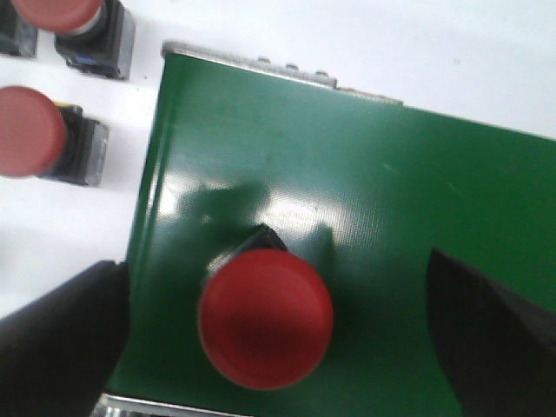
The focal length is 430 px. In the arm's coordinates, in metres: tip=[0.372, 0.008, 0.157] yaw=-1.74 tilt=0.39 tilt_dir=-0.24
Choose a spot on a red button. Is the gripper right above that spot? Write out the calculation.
Red button: pixel (265, 307)
Spot straight below the gripper: (276, 311)
Offset right in the image ~ -0.003 m
Offset up in the image ~ 0.001 m
Image right, in the arm's axes = (cos(yaw), sin(yaw)) = (cos(-1.74), sin(-1.74)) = (-0.168, -0.986)
Image up, in the arm's axes = (-sin(yaw), cos(yaw)) = (0.986, -0.168)
Move = offset right * image right + offset up * image up = -0.003 * (-0.168, -0.986) + 0.001 * (0.986, -0.168) = (0.001, 0.003) m
Target = tip + move = (0.372, 0.008) + (0.001, 0.003) = (0.373, 0.011) m
Distance to move = sqrt(0.001**2 + 0.003**2) = 0.003 m
Lined up (within 0.02 m)? 0.003 < 0.02, so yes
